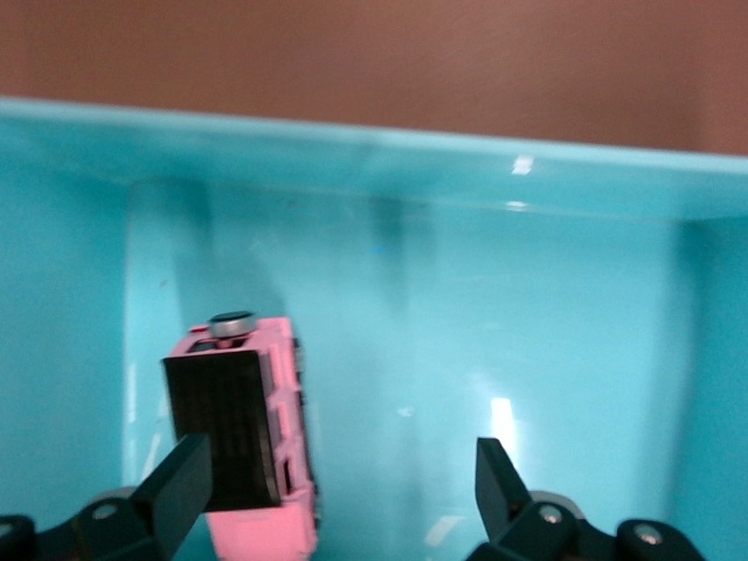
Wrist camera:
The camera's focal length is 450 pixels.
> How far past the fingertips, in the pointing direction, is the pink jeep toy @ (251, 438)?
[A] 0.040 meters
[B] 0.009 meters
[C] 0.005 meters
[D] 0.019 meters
[D] 0.019 meters
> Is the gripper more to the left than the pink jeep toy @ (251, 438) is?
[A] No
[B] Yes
[A] No
